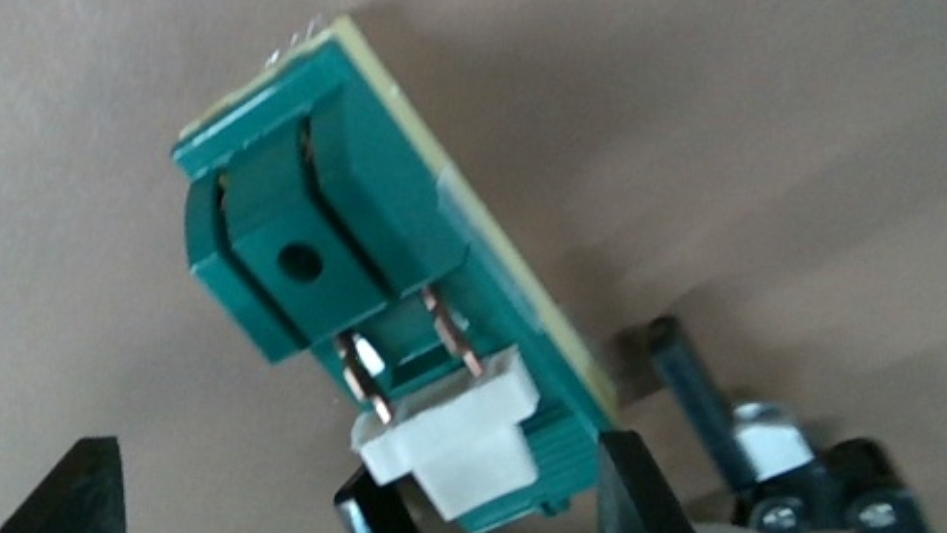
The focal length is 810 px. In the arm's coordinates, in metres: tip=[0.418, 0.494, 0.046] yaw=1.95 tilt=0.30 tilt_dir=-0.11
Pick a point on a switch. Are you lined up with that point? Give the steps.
Switch: pixel (368, 235)
Where the gripper would land: (364, 436)
Offset right in the picture ≈ 0.003 m
Offset up in the picture ≈ 0.049 m
Picture right, in the arm's axes = (cos(yaw), sin(yaw)) = (cos(1.95), sin(1.95)) = (-0.370, 0.929)
Picture up, in the arm's axes = (-sin(yaw), cos(yaw)) = (-0.929, -0.370)
Move = offset right × picture right + offset up × picture up = 0.003 × (-0.370, 0.929) + 0.049 × (-0.929, -0.370) = (-0.047, -0.015) m
Goal = tip + move = (0.418, 0.494) + (-0.047, -0.015) = (0.371, 0.479) m
Length of the move = √((-0.047)² + (-0.015)²) = 0.049 m
Lined up (within 0.02 m)? 0.049 ≥ 0.02, so no
